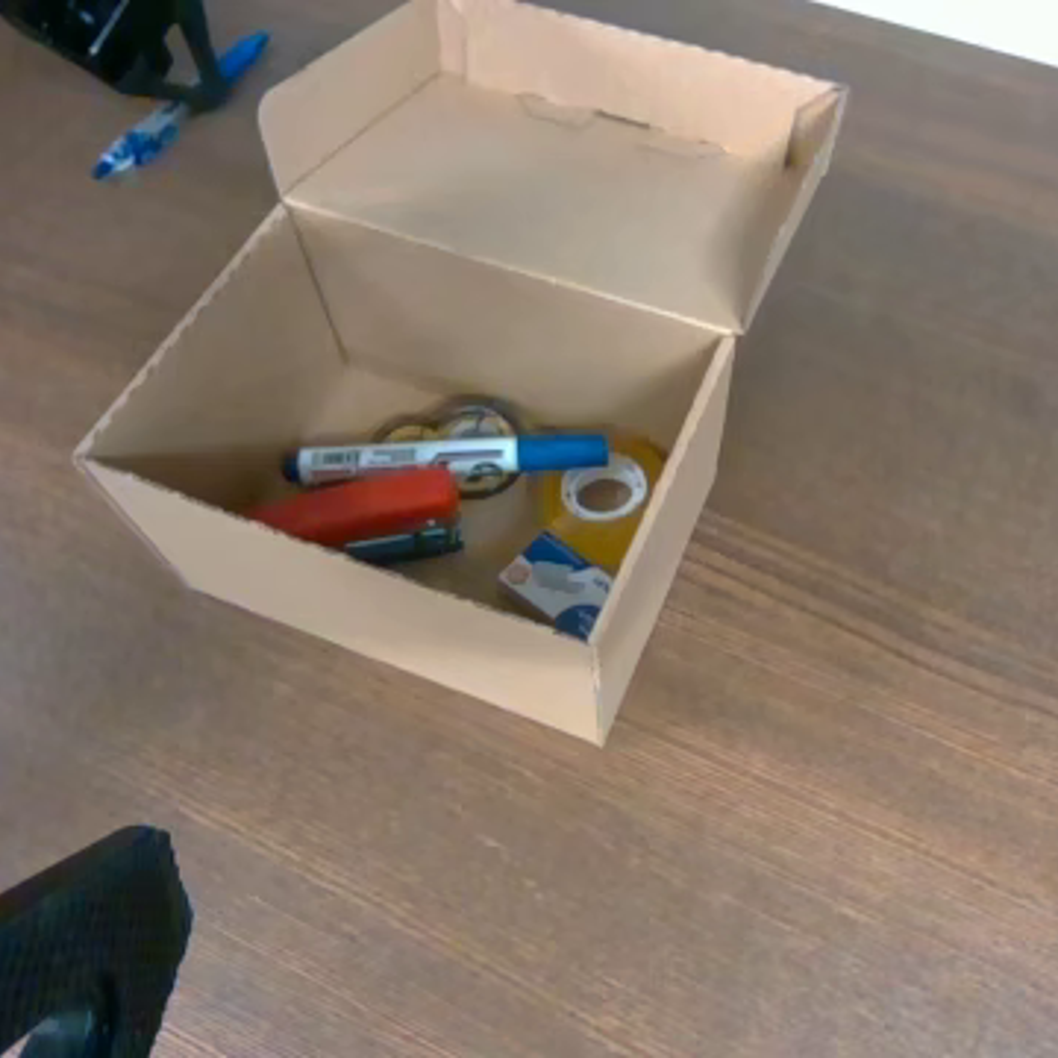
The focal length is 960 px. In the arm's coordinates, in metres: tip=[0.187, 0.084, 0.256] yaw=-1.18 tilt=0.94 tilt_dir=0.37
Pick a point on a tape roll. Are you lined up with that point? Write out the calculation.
Tape roll: at (601, 483)
Where the gripper would land if it went straight down: (628, 1009)
Error right in the picture ~ -0.014 m
Error up in the picture ~ 0.205 m
Picture right, in the arm's axes = (cos(yaw), sin(yaw)) = (cos(-1.18), sin(-1.18)) = (0.381, -0.925)
Picture up, in the arm's axes = (-sin(yaw), cos(yaw)) = (0.925, 0.381)
Move = error right * picture right + error up * picture up = -0.014 * (0.381, -0.925) + 0.205 * (0.925, 0.381) = (0.184, 0.091) m
Goal = tip + move = (0.187, 0.084) + (0.184, 0.091) = (0.371, 0.175) m
Distance to move = sqrt(0.184**2 + 0.091**2) = 0.205 m
Lined up (within 0.02 m)? 0.205 >= 0.02, so no
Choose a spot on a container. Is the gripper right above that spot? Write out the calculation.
Container: at (415, 636)
Where the gripper would land if it went straight down: (628, 1009)
Error right in the picture ~ -0.077 m
Error up in the picture ~ 0.117 m
Picture right, in the arm's axes = (cos(yaw), sin(yaw)) = (cos(-1.18), sin(-1.18)) = (0.381, -0.925)
Picture up, in the arm's axes = (-sin(yaw), cos(yaw)) = (0.925, 0.381)
Move = error right * picture right + error up * picture up = -0.077 * (0.381, -0.925) + 0.117 * (0.925, 0.381) = (0.079, 0.116) m
Goal = tip + move = (0.187, 0.084) + (0.079, 0.116) = (0.266, 0.200) m
Distance to move = sqrt(0.079**2 + 0.116**2) = 0.140 m
Lined up (within 0.02 m)? 0.140 >= 0.02, so no
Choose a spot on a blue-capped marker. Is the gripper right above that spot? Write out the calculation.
Blue-capped marker: at (445, 459)
Where the gripper would land if it went straight down: (628, 1009)
Error right in the picture ~ -0.080 m
Error up in the picture ~ 0.206 m
Picture right, in the arm's axes = (cos(yaw), sin(yaw)) = (cos(-1.18), sin(-1.18)) = (0.381, -0.925)
Picture up, in the arm's axes = (-sin(yaw), cos(yaw)) = (0.925, 0.381)
Move = error right * picture right + error up * picture up = -0.080 * (0.381, -0.925) + 0.206 * (0.925, 0.381) = (0.160, 0.152) m
Goal = tip + move = (0.187, 0.084) + (0.160, 0.152) = (0.347, 0.236) m
Distance to move = sqrt(0.160**2 + 0.152**2) = 0.221 m
Lined up (within 0.02 m)? 0.221 >= 0.02, so no
